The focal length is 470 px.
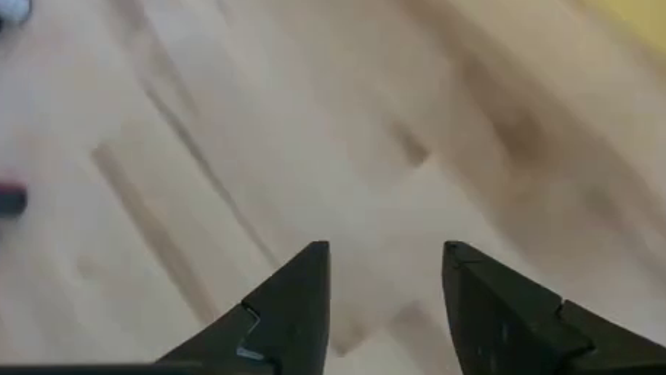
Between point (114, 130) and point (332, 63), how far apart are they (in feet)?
0.381

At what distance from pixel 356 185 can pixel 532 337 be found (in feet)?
0.485

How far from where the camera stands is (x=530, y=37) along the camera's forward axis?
0.204 m

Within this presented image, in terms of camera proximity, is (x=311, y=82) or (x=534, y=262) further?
(x=311, y=82)

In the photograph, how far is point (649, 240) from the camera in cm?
18.6

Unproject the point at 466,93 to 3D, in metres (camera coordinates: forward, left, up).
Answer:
(0.207, -0.059, 0.042)

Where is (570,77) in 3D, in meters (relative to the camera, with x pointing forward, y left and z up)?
(0.199, -0.102, 0.047)

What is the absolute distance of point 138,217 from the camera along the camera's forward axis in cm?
23.5

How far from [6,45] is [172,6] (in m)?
0.099

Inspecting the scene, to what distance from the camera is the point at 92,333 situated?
234 millimetres

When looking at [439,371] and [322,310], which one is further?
[439,371]

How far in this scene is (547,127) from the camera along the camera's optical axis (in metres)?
0.199

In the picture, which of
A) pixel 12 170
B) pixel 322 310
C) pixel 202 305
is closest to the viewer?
pixel 322 310

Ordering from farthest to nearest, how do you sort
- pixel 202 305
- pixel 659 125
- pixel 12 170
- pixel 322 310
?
pixel 12 170, pixel 202 305, pixel 659 125, pixel 322 310

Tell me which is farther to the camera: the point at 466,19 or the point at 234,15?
the point at 234,15

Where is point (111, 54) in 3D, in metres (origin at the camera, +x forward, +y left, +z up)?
(0.247, 0.114, 0.069)

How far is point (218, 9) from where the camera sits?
0.237 meters

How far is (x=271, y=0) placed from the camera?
9.11 inches

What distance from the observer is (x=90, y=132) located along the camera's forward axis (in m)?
0.245

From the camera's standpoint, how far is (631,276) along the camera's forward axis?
0.186 m

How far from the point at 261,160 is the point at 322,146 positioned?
30 millimetres

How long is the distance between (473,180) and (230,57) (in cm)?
13.0

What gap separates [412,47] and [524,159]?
0.232 feet
